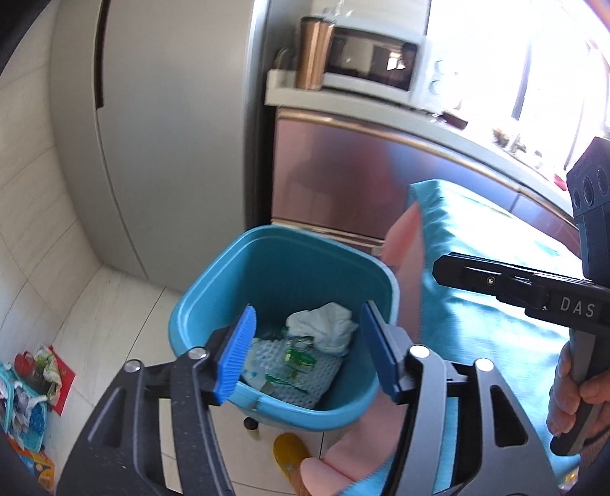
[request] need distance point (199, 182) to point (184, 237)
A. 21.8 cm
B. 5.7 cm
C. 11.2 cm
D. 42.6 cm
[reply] A.
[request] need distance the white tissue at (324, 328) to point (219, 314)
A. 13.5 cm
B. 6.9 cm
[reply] A.
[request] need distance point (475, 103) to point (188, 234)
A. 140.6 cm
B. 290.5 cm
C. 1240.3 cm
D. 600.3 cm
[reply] A.
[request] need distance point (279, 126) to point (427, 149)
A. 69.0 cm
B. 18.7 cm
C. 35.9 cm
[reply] C.
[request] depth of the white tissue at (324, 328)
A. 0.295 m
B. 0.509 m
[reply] A.
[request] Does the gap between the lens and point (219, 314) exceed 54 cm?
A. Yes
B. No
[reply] B.
